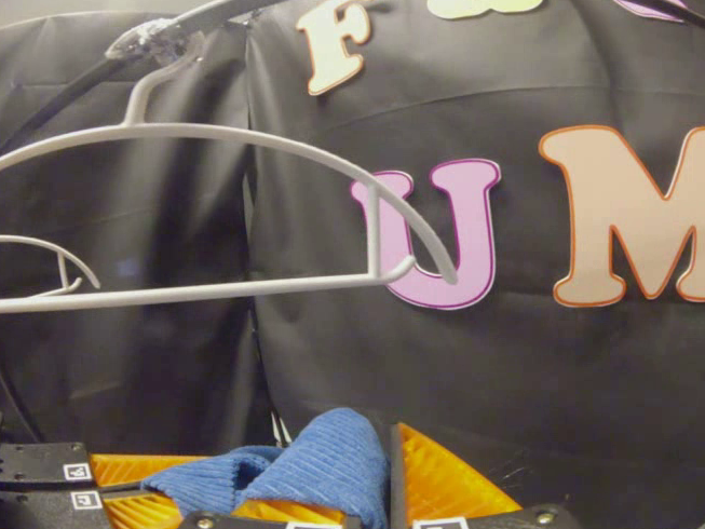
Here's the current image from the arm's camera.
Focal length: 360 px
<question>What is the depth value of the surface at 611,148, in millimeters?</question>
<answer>353</answer>
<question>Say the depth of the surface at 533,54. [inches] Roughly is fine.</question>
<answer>16</answer>
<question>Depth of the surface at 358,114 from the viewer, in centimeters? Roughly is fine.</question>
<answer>64</answer>
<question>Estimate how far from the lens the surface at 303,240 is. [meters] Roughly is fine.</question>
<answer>0.80</answer>
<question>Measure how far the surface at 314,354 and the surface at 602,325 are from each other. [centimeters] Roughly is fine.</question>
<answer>64</answer>
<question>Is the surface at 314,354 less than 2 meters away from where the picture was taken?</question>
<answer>Yes</answer>
